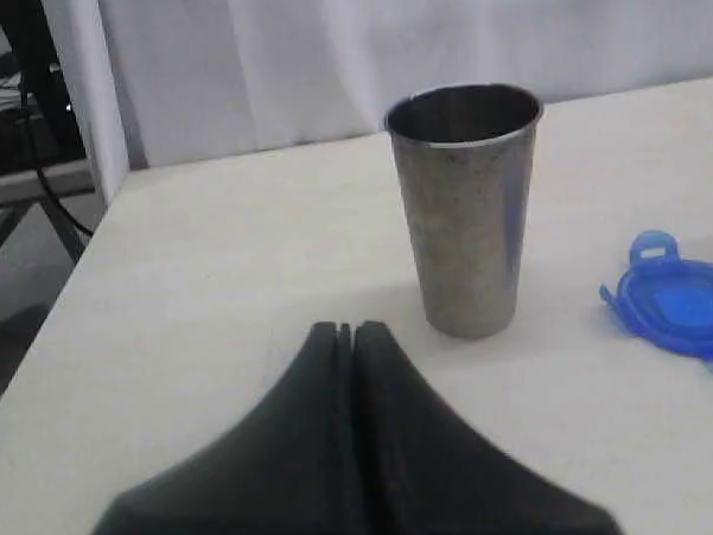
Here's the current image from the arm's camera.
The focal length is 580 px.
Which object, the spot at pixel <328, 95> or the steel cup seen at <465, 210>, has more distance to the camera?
The spot at pixel <328, 95>
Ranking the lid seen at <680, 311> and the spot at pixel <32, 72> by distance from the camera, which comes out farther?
The spot at pixel <32, 72>
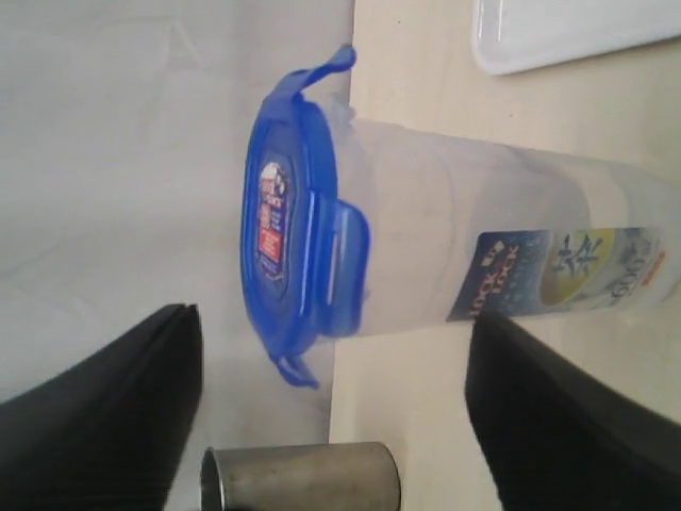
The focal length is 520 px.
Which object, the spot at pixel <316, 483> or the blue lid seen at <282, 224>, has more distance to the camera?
The spot at pixel <316, 483>
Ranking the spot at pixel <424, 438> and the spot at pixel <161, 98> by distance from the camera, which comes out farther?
The spot at pixel <161, 98>
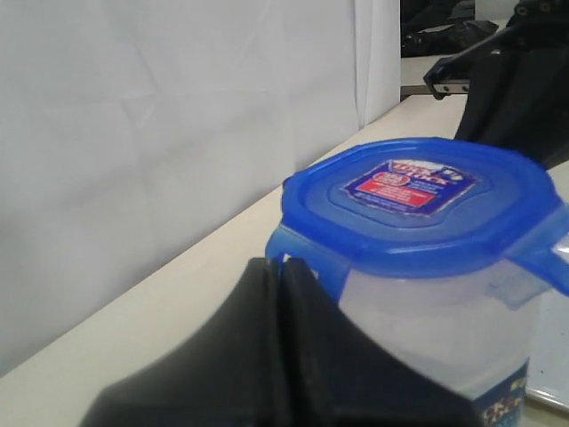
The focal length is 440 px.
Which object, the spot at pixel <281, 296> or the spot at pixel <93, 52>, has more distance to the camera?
The spot at pixel <93, 52>
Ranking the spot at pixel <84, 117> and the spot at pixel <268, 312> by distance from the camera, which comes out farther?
The spot at pixel <84, 117>
